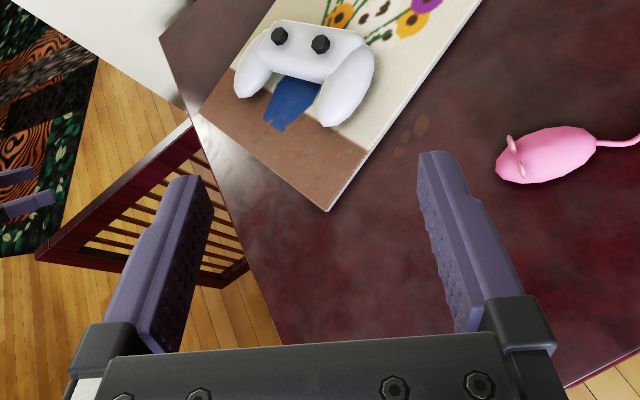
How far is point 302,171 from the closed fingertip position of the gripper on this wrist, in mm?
218

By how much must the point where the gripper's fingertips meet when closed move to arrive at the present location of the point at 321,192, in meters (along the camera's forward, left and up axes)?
(0.201, -0.004, 0.001)

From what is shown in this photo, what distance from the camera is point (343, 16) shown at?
1.242 feet

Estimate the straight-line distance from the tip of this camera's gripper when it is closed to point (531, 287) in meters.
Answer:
0.189

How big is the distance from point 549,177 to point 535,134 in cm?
2.9

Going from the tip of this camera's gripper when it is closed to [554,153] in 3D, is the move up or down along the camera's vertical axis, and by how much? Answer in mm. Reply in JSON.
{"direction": "up", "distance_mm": 23}

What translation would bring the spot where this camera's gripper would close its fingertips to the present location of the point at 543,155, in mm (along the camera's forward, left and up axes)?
(114, -141, 22)

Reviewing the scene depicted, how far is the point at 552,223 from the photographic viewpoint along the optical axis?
0.830ft

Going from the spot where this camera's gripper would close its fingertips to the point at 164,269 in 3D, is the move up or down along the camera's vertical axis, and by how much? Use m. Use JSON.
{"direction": "down", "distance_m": 0.023}

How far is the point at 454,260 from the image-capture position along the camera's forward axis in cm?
9.2

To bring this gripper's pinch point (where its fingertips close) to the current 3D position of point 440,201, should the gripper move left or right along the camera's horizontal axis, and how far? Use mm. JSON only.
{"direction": "right", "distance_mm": 35}

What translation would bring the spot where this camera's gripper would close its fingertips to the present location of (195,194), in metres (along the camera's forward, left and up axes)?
(-0.009, 0.035, -0.004)

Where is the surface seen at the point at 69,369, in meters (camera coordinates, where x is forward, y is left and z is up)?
(0.079, 0.050, -0.034)

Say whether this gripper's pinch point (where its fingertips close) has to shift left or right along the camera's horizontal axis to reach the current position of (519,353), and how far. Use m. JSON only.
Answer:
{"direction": "right", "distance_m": 0.040}

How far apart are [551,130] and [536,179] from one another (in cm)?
3.2

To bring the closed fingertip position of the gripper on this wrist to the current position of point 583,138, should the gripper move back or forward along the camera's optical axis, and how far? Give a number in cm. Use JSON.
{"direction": "forward", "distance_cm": 11.0}

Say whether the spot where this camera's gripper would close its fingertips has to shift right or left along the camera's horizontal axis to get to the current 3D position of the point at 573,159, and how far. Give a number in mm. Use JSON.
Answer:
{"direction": "right", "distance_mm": 157}

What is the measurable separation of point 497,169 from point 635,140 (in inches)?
3.12

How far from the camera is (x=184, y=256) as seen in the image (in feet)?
0.352

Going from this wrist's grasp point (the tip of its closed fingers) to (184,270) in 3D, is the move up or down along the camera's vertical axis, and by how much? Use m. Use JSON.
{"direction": "down", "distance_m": 0.025}
